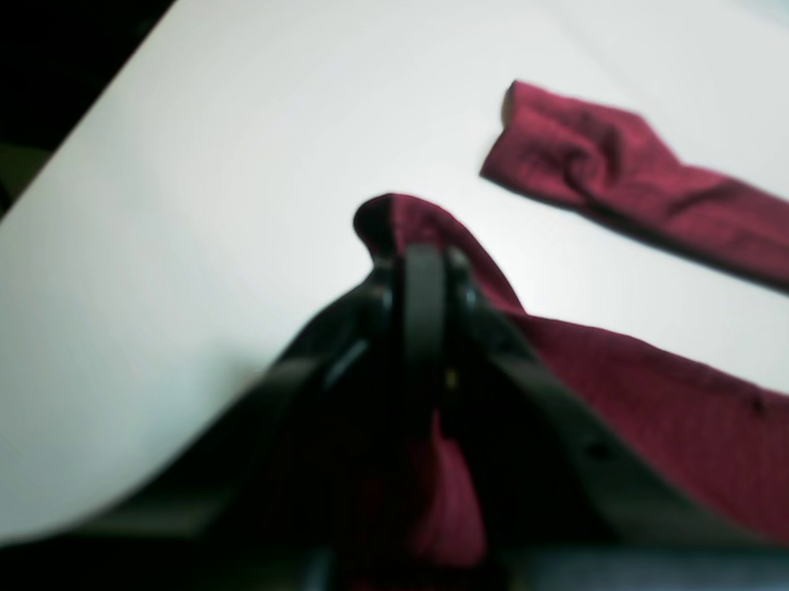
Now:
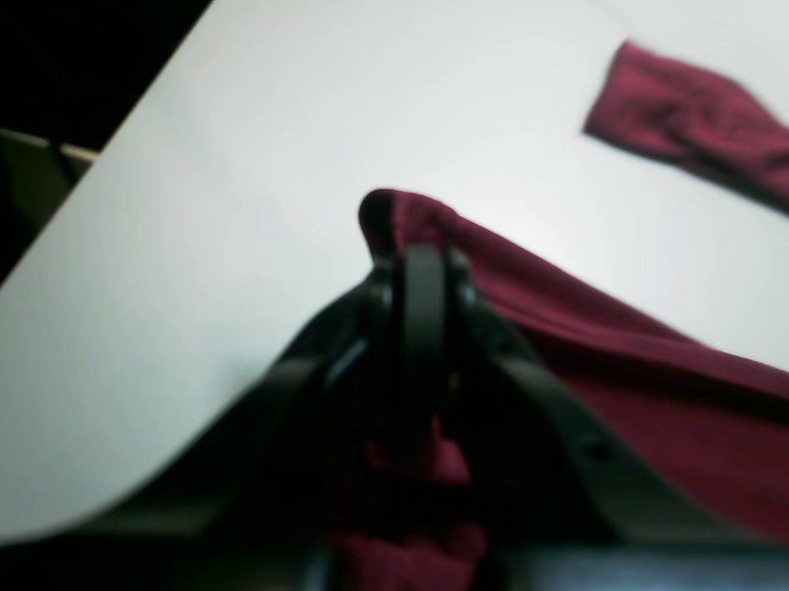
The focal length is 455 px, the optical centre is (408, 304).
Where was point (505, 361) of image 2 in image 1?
on the gripper
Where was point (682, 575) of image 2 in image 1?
on the gripper
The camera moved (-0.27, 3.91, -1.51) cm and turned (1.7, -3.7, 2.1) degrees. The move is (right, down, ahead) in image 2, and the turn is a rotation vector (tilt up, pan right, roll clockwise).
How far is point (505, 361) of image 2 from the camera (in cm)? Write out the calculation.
Same point in image 1: it moves with the camera, so can't triangulate
Depth by eye ≈ 8.4 cm
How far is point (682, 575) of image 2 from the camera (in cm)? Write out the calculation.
Same point in image 1: it moves with the camera, so can't triangulate
Depth by eye ≈ 3.7 cm
